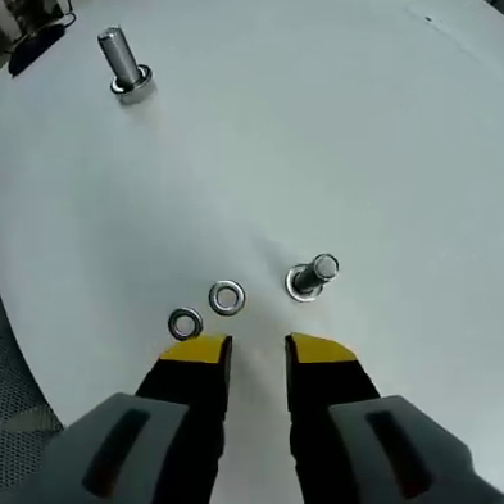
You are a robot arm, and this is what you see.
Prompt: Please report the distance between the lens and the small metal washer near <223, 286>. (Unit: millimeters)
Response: 146

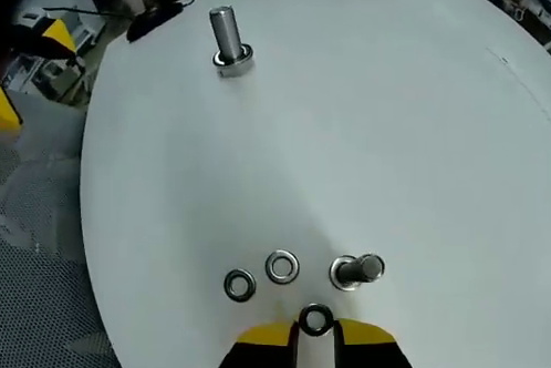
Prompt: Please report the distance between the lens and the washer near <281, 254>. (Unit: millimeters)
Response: 136

